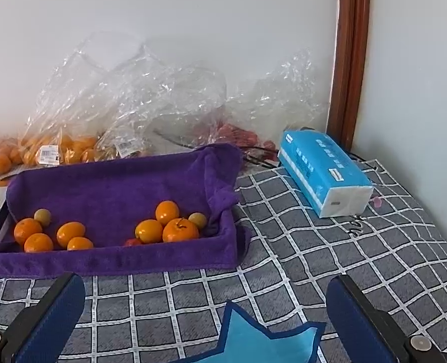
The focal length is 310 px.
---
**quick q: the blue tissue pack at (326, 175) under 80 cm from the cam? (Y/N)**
Y

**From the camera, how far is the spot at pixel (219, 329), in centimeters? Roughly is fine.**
Close to 28 cm.

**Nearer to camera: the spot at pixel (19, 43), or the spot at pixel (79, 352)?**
Should be the spot at pixel (79, 352).

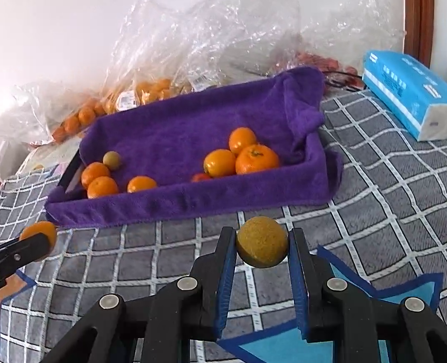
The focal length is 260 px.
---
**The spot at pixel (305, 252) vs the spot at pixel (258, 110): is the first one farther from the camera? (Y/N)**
N

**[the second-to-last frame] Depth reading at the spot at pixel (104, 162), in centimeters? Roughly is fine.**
Around 48 cm.

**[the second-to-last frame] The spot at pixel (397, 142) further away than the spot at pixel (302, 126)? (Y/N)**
N

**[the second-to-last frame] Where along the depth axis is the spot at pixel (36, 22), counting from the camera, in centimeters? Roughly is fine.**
Looks like 47 cm.

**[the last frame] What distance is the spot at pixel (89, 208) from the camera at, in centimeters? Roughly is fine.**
The spot at pixel (89, 208) sits about 26 cm away.

